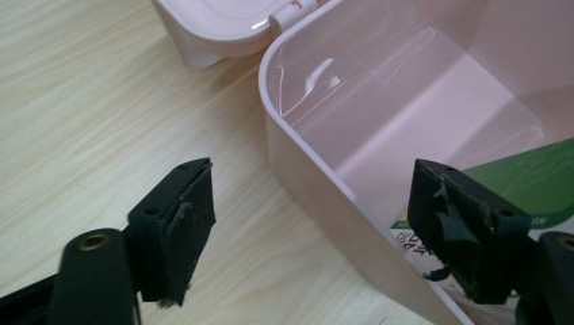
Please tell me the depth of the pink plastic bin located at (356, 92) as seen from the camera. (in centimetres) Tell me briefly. Approximately 25 cm.
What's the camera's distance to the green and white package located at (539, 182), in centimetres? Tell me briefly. Around 13 cm.
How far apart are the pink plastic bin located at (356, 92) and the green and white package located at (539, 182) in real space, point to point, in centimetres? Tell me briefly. Estimated: 15 cm.
